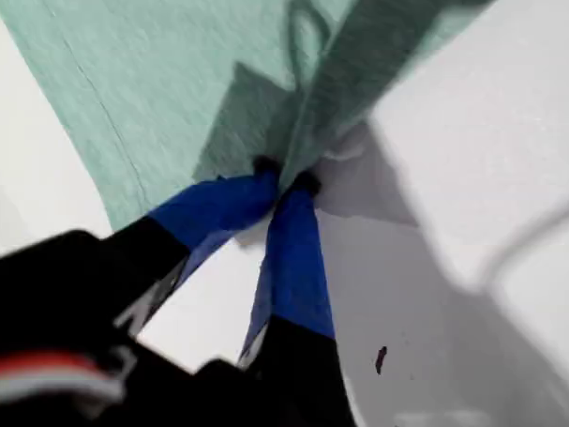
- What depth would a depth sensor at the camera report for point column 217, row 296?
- about 18.0 cm
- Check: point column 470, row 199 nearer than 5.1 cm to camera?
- no
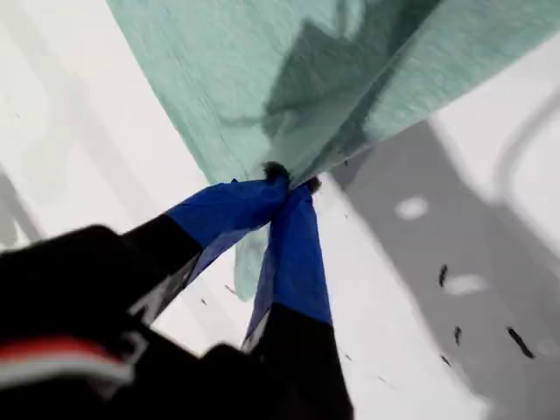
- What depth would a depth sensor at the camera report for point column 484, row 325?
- about 19.3 cm
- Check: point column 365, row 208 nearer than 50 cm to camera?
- yes
